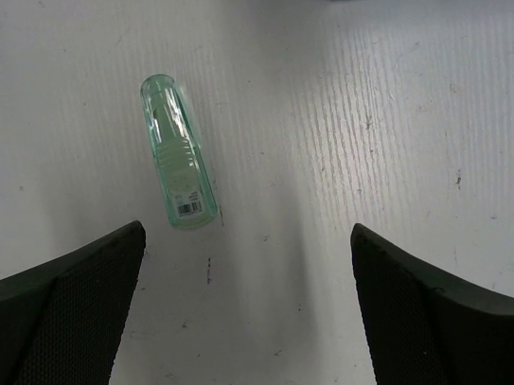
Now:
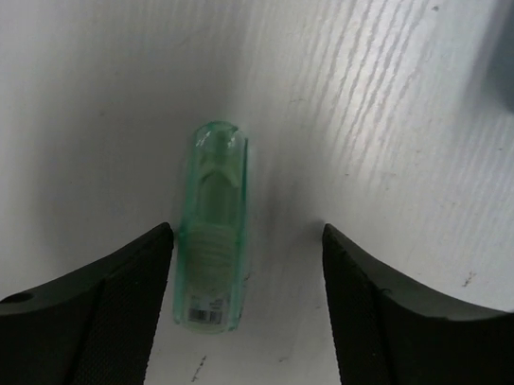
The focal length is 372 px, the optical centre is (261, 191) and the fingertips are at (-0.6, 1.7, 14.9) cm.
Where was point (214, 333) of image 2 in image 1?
[203, 225]
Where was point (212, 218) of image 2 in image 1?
[168, 136]
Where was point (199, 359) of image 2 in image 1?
[205, 260]
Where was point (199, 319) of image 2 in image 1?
[186, 212]
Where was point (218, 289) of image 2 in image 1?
[190, 184]
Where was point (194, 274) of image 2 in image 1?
[171, 180]
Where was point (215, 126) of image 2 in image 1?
[152, 77]
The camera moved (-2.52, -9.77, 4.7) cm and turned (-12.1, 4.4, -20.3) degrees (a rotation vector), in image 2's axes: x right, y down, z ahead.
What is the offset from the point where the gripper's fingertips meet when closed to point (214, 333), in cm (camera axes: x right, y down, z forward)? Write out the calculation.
In image 1: (203, 225)
Lens distortion: small
Corrected for the turn = (203, 225) rotated by (12.1, -4.4, 20.3) degrees = (179, 120)
Disparity in y = 120 − 333 = -213 px
Pixels from centre = 120 − 191 = -71 px
Depth = (focal length × move down − pixels from centre × move ahead) / disparity = (372 × (-9.77) − (-71) × 4.7) / (-213) = (-3634.44 − (-333.7)) / (-213) = -3300.74 / (-213) = 15.5 cm
Right of the camera = (x − centre x) × depth / focal length = (214 − 261) × 15.5 / 372 = -2.0 cm
Down from the camera = (y − centre y) × depth / focal length = (333 − 191) × 15.5 / 372 = 5.9 cm
Offset = (right, down, depth) − fingertips = (-2.0, 5.9, 15.5) − (-0.6, 1.7, 14.9) = (-1.4, 4.2, 0.6) cm
Between the fingers? no
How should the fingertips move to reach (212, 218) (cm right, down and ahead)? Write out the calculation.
In image 1: (168, 136)
Lens distortion: small
Corrected for the turn = (168, 136) rotated by (12.1, -4.4, 20.3) degrees = (172, 14)
Disparity in y = 14 − 218 = -204 px
Pixels from centre = 14 − 191 = -177 px
Depth = (focal length × move down − pixels from centre × move ahead) / disparity = (372 × (-9.77) − (-177) × 4.7) / (-204) = (-3634.44 − (-831.9)) / (-204) = -2802.54 / (-204) = 13.7 cm
Right of the camera = (x − centre x) × depth / focal length = (212 − 261) × 13.7 / 372 = -1.8 cm
Down from the camera = (y − centre y) × depth / focal length = (218 − 191) × 13.7 / 372 = 1.0 cm
Offset = (right, down, depth) − fingertips = (-1.8, 1.0, 13.7) − (-0.6, 1.7, 14.9) = (-1.2, -0.7, -1.2) cm
Between the fingers? maybe
